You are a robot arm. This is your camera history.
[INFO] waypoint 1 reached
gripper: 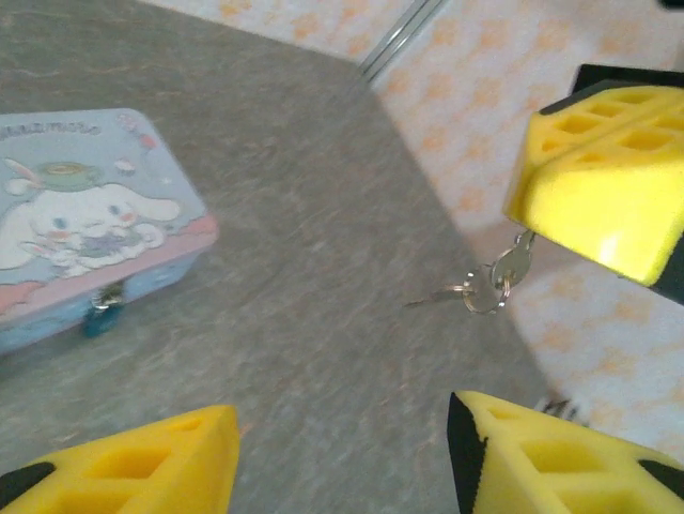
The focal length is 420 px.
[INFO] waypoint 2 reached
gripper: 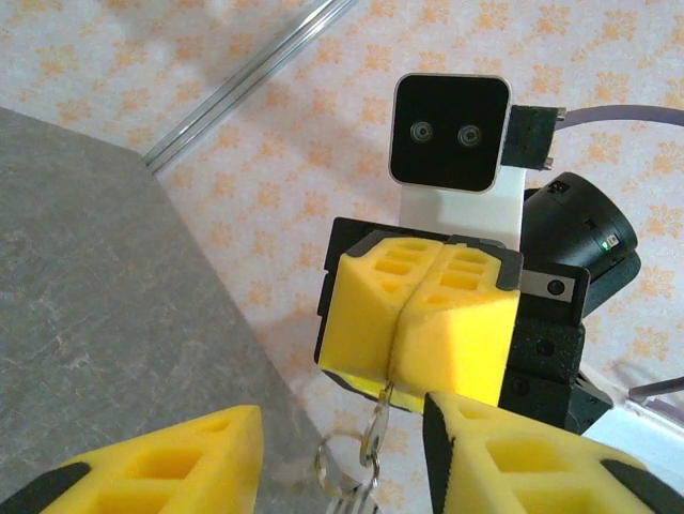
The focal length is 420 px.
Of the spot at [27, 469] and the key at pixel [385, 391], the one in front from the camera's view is the key at pixel [385, 391].
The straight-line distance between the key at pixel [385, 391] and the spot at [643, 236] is 72.8 centimeters.
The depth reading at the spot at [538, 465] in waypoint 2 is 7.0 centimeters.
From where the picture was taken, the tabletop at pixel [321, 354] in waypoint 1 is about 42.9 centimeters away.
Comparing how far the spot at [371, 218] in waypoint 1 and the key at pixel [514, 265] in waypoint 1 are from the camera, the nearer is the key at pixel [514, 265] in waypoint 1.
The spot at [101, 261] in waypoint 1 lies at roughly 26.0 centimeters from the camera.
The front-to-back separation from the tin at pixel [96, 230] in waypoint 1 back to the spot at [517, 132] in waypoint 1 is 44.5 centimeters.
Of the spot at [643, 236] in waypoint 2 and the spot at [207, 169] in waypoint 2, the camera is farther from the spot at [207, 169] in waypoint 2.
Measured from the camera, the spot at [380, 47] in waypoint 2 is 74.3 centimeters away.
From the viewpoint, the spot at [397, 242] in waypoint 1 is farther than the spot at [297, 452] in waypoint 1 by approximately 25.7 centimeters.
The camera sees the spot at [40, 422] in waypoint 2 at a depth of 35.0 centimeters.
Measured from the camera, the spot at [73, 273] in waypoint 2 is 48.3 centimeters away.
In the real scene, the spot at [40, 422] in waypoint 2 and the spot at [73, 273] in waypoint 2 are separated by 18.7 centimeters, point to point.
